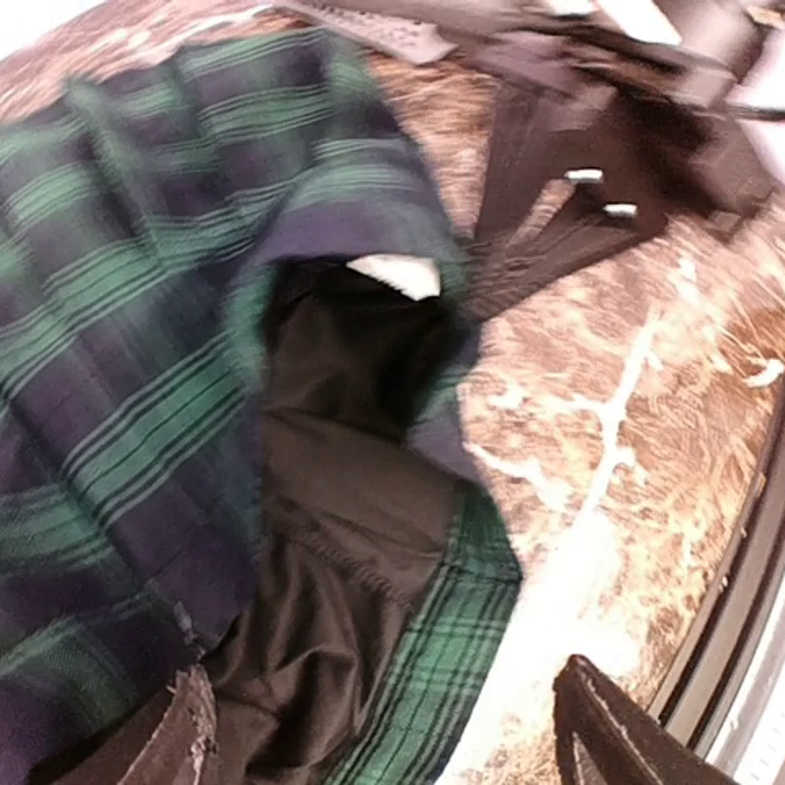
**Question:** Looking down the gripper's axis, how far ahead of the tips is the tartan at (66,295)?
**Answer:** approx. 18.4 cm

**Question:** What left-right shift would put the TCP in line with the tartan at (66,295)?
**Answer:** 15.7 cm left

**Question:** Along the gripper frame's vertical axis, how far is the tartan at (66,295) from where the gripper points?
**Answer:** 3.1 cm up

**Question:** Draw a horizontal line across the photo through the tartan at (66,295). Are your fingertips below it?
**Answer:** yes

